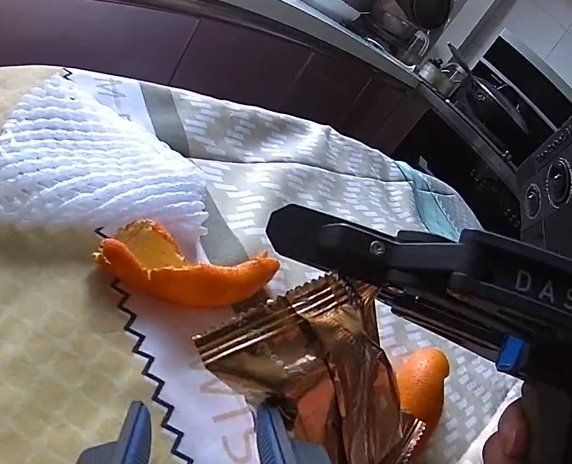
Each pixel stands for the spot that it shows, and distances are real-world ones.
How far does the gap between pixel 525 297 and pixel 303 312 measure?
65 millimetres

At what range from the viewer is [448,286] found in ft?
0.36

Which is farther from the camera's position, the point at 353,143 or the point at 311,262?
the point at 353,143

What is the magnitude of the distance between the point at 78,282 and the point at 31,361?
0.04 metres

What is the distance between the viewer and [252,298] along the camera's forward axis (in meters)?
0.19

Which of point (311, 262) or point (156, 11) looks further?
point (156, 11)

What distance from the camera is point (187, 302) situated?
0.521 feet

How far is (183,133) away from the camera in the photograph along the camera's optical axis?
254mm

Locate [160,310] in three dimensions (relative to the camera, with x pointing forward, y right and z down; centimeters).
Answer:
(15.5, -4.9, 3.0)

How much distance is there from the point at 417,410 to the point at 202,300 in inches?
4.53

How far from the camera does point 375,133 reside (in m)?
1.41

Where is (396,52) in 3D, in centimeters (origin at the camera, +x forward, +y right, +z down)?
(168.6, 51.2, -80.2)

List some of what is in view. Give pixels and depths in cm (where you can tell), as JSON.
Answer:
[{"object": "orange peel strip", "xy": [193, 273], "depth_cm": 15.5}, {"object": "white foam fruit net", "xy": [86, 169]}, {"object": "copper foil wrapper", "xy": [308, 371], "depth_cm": 11.6}]

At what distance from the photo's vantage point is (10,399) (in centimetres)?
9.6

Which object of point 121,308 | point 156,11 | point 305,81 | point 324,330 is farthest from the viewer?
point 305,81

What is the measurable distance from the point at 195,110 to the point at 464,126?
125.4 cm

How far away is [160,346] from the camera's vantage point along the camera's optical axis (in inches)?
5.64

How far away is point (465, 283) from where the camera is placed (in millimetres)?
104
